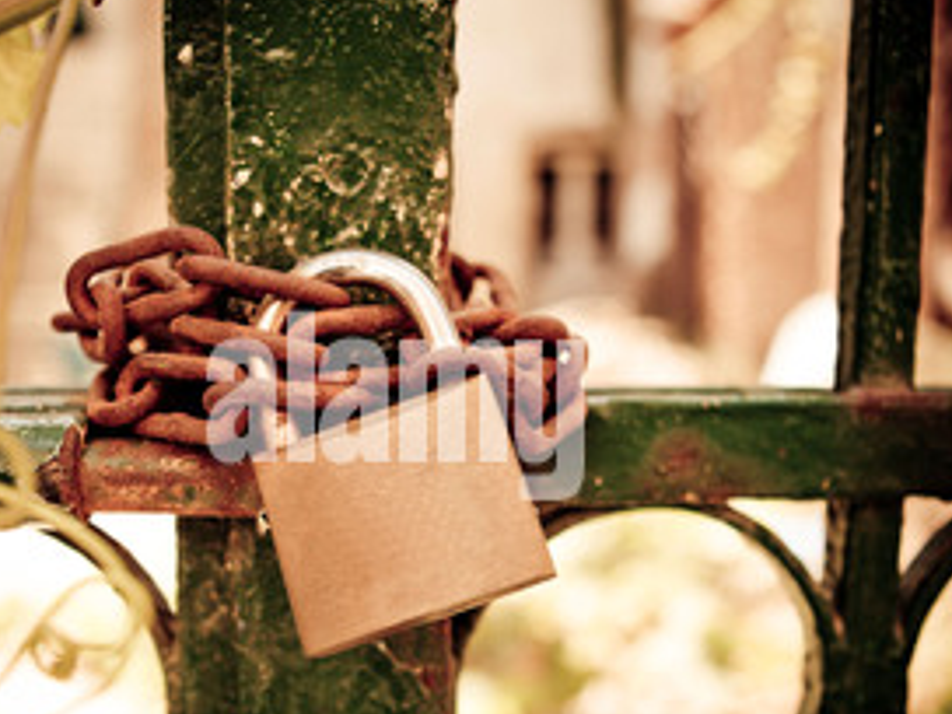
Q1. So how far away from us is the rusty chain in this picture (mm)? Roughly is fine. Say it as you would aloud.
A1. One hundred ninety-two millimetres.

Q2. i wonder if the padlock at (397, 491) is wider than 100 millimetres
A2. No.

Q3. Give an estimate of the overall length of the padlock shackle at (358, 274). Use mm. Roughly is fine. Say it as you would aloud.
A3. Thirty-six millimetres.

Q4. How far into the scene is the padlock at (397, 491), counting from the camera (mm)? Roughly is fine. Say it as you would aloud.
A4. One hundred eighty millimetres.

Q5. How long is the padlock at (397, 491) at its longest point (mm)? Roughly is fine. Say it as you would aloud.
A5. Sixty-two millimetres.

